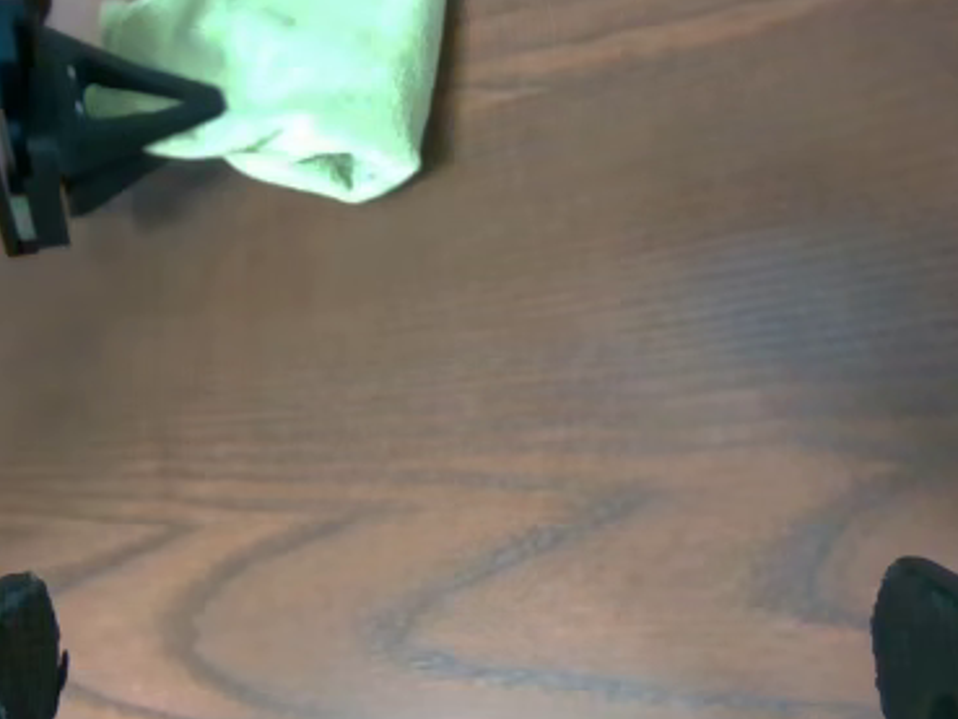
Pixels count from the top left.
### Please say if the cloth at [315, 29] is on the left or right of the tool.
Should be left.

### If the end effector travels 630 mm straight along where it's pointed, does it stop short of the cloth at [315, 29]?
No.

